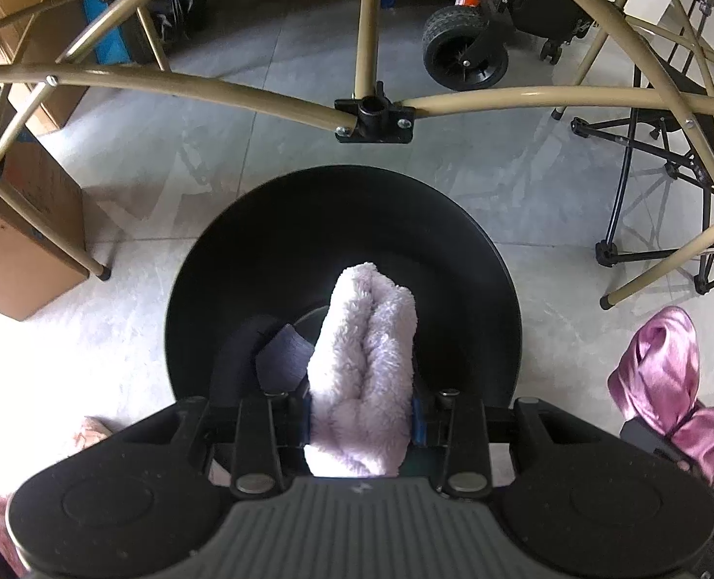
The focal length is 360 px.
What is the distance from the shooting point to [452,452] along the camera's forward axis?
0.069m

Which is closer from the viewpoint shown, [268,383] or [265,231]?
[265,231]

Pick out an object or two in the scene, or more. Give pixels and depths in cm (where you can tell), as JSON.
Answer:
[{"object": "cardboard box", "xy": [20, 236]}, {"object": "black wheel", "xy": [465, 56], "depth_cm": 55.4}, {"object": "round black bin", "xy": [317, 226], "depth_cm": 28.7}, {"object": "fluffy pale lilac cloth", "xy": [365, 362], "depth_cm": 12.7}]

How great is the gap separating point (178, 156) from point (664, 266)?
0.799m

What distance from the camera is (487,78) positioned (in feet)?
1.955

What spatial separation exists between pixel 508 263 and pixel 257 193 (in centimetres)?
41.9

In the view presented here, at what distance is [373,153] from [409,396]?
0.538 metres

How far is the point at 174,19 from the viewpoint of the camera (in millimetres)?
482

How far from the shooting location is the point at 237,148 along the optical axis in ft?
1.907

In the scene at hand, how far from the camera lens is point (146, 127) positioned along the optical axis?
60.3 cm

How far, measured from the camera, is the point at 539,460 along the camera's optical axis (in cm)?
6.1

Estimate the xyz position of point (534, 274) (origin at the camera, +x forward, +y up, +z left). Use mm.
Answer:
(520, 23, -278)

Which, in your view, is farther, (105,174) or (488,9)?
(105,174)

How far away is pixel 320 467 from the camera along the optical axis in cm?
10.6

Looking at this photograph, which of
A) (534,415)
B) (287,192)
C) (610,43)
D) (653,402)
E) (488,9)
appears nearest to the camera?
(534,415)

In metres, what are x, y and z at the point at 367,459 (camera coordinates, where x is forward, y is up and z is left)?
(0.104, -0.052, -0.003)

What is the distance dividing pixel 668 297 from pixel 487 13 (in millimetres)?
638

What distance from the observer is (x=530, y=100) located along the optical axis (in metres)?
0.182
